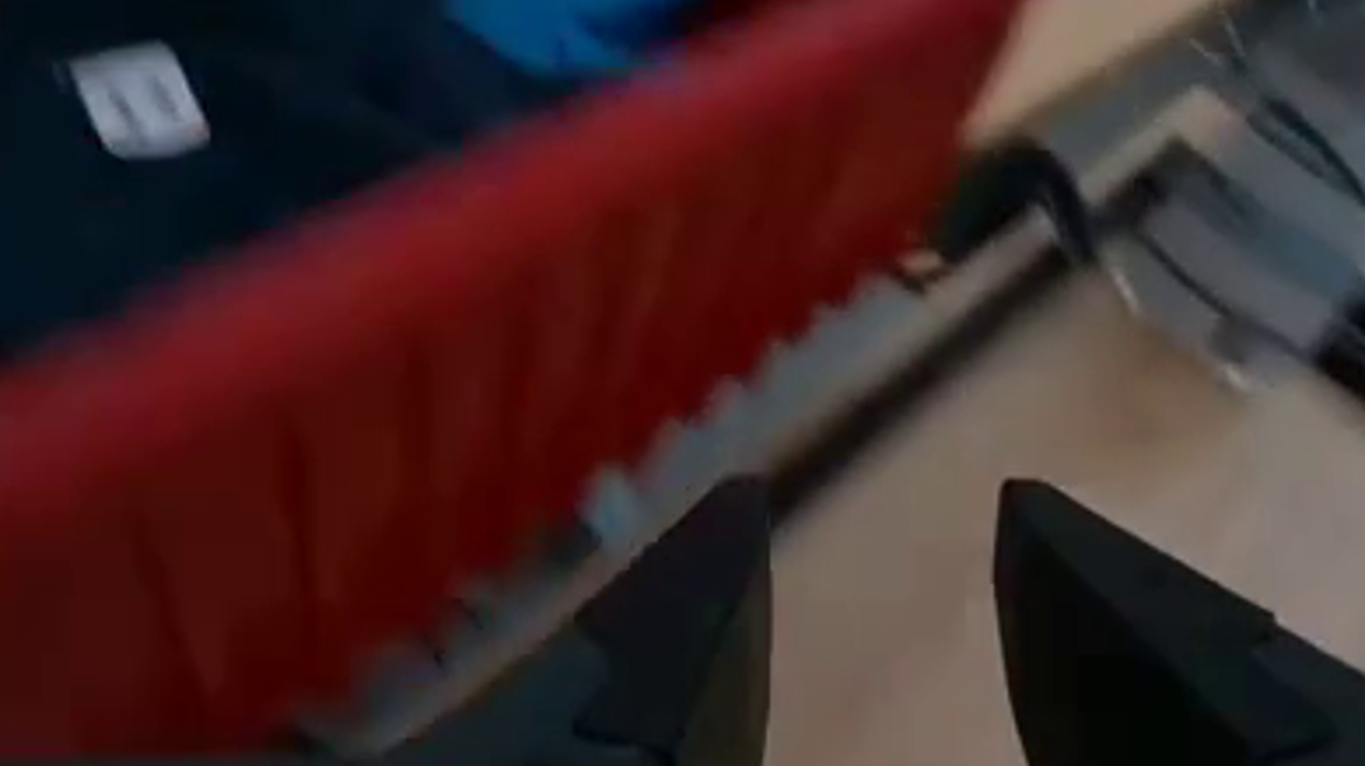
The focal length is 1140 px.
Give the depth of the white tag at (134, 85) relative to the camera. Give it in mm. about 395 millimeters
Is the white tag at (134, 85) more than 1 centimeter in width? yep
